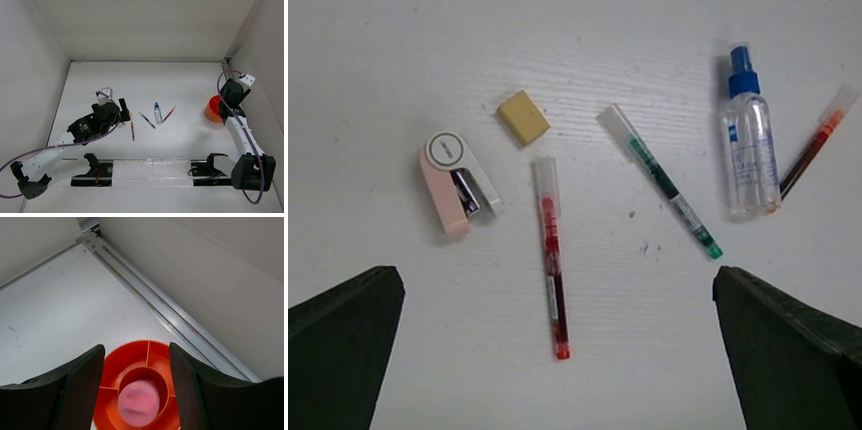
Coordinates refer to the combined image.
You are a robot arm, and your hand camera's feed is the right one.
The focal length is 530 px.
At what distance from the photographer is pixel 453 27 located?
1.190 ft

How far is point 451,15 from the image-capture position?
0.363 meters

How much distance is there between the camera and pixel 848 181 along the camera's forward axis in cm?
44.5

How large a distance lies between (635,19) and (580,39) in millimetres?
49

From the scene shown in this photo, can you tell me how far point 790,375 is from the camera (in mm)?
100

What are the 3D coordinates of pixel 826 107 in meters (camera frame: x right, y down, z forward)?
(0.214, -0.092, 0.445)

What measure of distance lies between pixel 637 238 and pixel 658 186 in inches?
1.70

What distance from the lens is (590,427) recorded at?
1.198 ft

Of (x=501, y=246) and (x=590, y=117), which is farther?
(x=590, y=117)

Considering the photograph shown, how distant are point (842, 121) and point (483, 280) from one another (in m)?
0.331

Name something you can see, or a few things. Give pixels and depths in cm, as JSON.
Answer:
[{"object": "tan eraser", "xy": [521, 117], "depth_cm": 35.9}]

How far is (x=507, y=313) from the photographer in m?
0.356

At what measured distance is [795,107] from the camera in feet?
1.431

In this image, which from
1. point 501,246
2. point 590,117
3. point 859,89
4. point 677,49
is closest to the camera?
point 501,246

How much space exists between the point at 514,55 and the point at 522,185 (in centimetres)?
9.2

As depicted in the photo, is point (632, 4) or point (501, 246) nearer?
point (501, 246)

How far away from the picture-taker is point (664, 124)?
40.1 centimetres

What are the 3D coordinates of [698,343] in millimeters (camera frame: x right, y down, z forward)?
(93, 97, 393)
